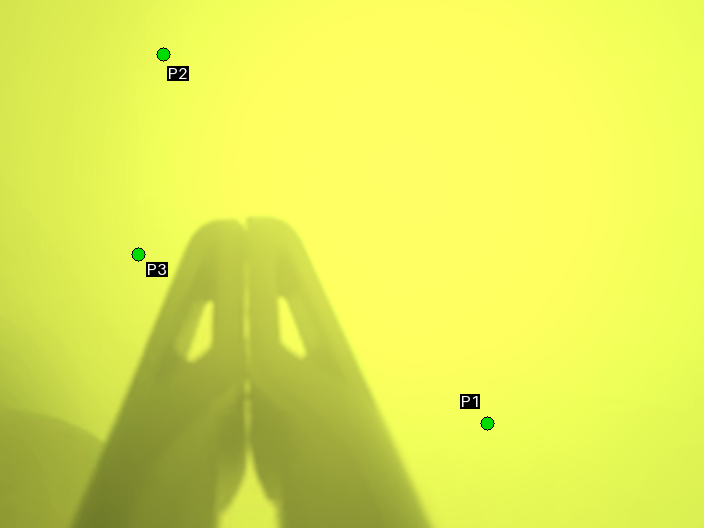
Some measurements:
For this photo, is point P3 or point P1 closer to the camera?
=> Point P3.
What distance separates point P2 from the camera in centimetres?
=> 71.4 cm.
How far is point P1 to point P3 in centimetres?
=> 42.0 cm.
